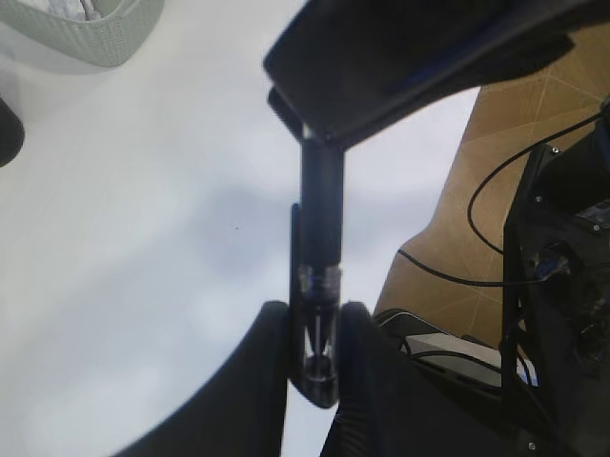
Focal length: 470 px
Compute the depth of the spot at <193, 385> in camera coordinates. Answer in inches. Number only. 17.6
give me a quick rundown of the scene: A black gripper reaches in over a white tabletop, with a dark, shiny, elongated object at its fingers. A pale grey-green container is partly visible at the top left, with a dark object at the left edge. On the right there's a brown floor with black equipment and cables.
Which sits further from the lens, the spot at <206, 273> or the spot at <338, 318>? spot at <206, 273>
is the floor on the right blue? No, it's brown.
The spot at <274, 191> is how far from the camera, in inches? Number only. 20.6
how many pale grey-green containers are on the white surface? There is one, partly cut off at the top left.
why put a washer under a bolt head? It spreads the clamping load over a larger area and protects the surface.
Find the depth of the spot at pixel <319, 218>. Answer in inches. Number only. 3.8
